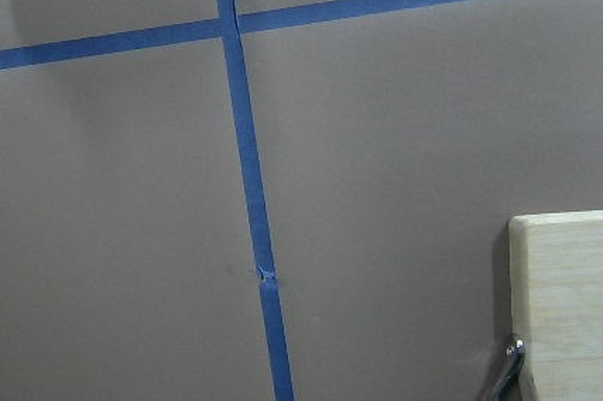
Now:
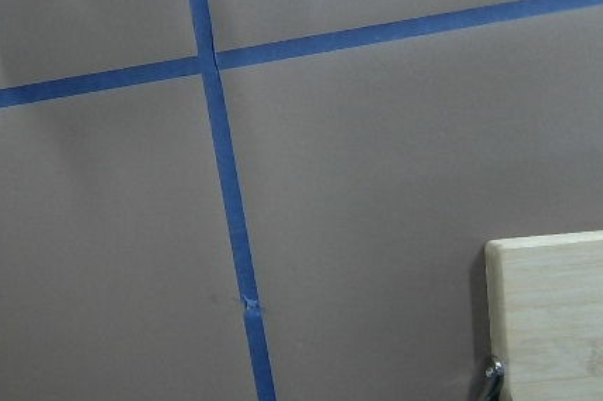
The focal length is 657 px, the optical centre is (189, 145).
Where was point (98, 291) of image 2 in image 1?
[110, 260]
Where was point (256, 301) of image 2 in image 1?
[272, 273]
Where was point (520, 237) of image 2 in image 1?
[546, 213]
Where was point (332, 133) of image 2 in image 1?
[355, 102]
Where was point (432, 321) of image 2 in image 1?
[453, 297]
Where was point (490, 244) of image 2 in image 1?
[515, 220]
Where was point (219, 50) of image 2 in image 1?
[241, 12]
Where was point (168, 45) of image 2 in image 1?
[188, 7]
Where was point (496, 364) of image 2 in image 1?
[517, 343]
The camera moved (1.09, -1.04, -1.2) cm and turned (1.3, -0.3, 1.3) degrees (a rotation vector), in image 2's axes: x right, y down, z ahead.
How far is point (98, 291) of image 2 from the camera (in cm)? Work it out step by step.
Same point in image 1: (110, 260)
Lens distortion: small
With the camera's turn undone = (110, 260) rotated by (-1.3, 0.3, -1.3) degrees = (116, 277)
Shift in x = 116 − 98 = 18 px
Pixels from centre = 116 − 189 = -73 px
Depth = (focal length × move right − pixels from centre × move ahead) ÷ shift = (657 × 1.09 − (-73) × (-1.2)) ÷ 18 = (716.13 − 87.6) ÷ 18 = 628.53 ÷ 18 = 34.9 cm
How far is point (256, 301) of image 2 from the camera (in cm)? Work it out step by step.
Same point in image 1: (272, 273)
Lens distortion: small
With the camera's turn undone = (272, 273) rotated by (-1.3, 0.3, -1.3) degrees = (279, 287)
Shift in x = 279 − 256 = 23 px
Pixels from centre = 279 − 189 = 90 px
Depth = (focal length × move right − pixels from centre × move ahead) ÷ shift = (657 × 1.09 − 90 × (-1.2)) ÷ 23 = (716.13 − (-108)) ÷ 23 = 824.13 ÷ 23 = 35.8 cm
